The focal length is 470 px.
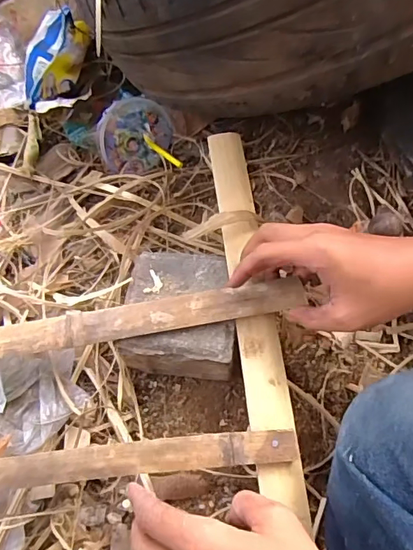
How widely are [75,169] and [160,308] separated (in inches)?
10.30

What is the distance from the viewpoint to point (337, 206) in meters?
0.537

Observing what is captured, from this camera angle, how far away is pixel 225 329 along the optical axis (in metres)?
0.396

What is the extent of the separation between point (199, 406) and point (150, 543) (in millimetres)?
146

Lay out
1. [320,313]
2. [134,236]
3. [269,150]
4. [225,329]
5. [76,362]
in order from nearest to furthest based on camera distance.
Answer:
[320,313] < [225,329] < [76,362] < [134,236] < [269,150]

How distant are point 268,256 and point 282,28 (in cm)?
17.2

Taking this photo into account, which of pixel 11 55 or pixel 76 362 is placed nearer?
pixel 76 362

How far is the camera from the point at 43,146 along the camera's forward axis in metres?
0.593

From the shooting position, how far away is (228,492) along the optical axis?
0.410 meters

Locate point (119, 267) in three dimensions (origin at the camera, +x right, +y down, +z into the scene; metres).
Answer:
(-0.092, -0.009, 0.491)

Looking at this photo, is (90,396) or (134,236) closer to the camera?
(90,396)

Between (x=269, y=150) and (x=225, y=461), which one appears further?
(x=269, y=150)

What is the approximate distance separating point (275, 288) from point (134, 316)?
4.70 inches

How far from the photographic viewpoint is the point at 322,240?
341mm

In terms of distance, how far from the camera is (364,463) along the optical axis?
0.322 meters

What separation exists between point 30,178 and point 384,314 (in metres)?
0.420

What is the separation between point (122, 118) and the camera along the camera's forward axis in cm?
52.1

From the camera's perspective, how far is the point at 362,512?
1.068 ft

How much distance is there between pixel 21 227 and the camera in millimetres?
506

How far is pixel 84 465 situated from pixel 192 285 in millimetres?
167

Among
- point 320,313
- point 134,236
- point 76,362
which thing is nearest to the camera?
point 320,313

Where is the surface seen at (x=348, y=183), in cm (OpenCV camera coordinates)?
(16.4, -10.7, 55.5)

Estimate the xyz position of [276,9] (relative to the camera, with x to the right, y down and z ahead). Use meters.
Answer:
(0.050, -0.195, 0.339)
